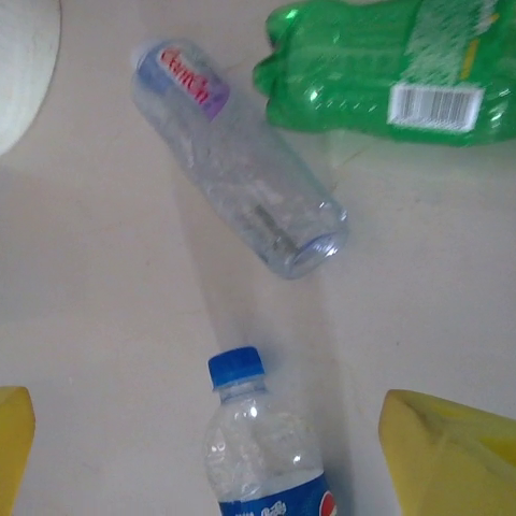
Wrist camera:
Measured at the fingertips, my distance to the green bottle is 15.0 cm.
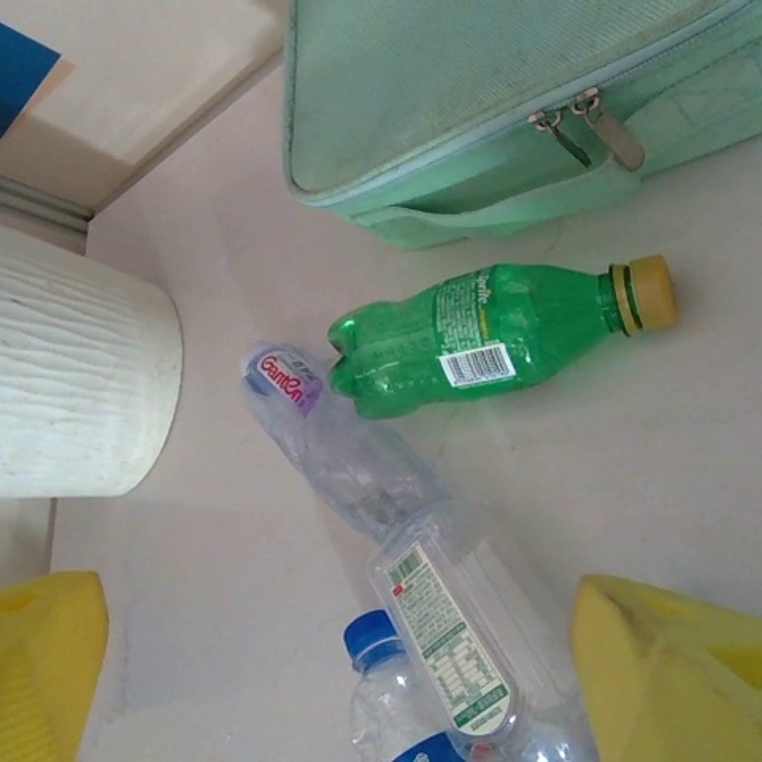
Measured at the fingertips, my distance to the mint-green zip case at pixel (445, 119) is 23.2 cm.
